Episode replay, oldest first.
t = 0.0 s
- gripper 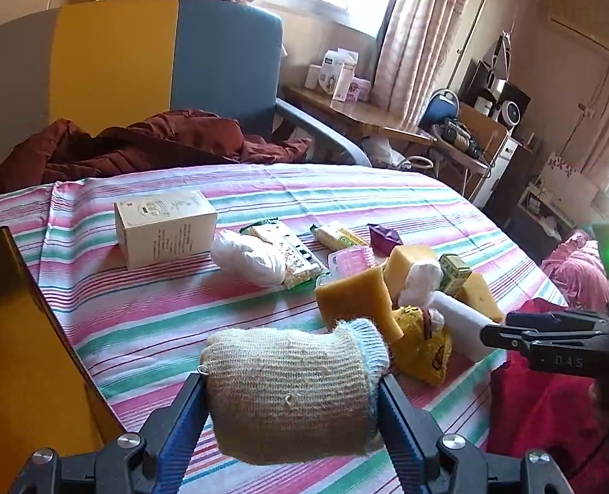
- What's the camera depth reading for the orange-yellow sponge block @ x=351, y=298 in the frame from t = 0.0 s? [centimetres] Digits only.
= 25
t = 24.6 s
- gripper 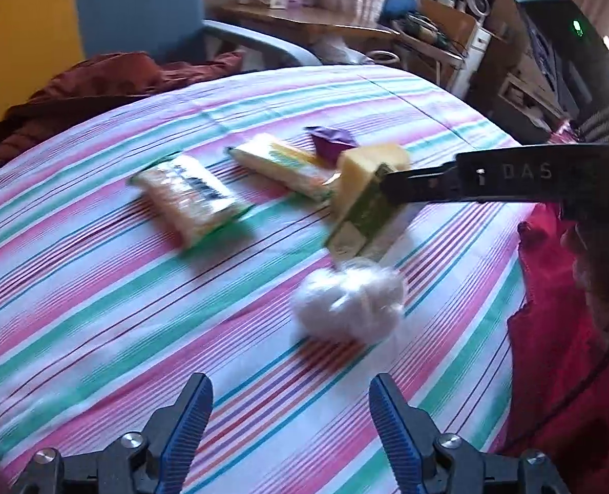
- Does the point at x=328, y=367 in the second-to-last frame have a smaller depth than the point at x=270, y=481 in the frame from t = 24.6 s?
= Yes.
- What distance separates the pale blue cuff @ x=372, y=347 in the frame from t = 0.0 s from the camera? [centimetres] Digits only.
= 11
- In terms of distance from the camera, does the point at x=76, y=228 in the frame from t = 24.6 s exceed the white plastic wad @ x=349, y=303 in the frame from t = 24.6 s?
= Yes.
